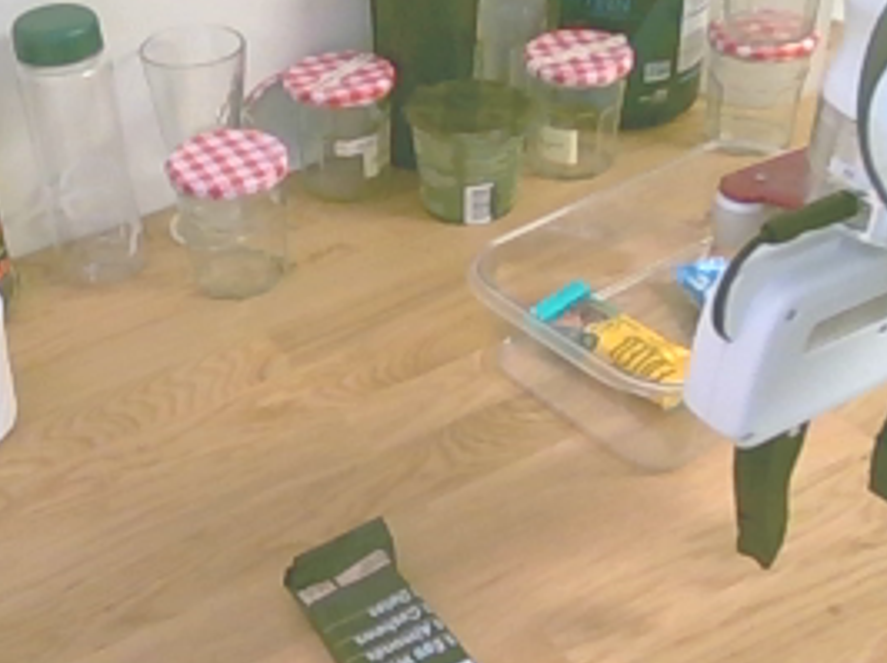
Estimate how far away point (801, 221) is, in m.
0.497
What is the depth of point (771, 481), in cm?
57.2
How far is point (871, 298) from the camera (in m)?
0.526
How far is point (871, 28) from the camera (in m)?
0.477
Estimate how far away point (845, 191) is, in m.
0.506
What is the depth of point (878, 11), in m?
0.470
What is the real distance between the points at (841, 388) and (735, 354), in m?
0.065
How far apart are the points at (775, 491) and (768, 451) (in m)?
0.021
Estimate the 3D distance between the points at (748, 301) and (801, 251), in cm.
3.0
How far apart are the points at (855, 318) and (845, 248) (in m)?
0.033
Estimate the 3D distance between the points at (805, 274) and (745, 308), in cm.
2.5
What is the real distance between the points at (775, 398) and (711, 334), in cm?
3.6
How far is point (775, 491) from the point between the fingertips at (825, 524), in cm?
7.7
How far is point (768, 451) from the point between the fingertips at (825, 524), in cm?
9.4
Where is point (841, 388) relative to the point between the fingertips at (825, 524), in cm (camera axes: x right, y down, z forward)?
-2.8, -6.9, -9.0
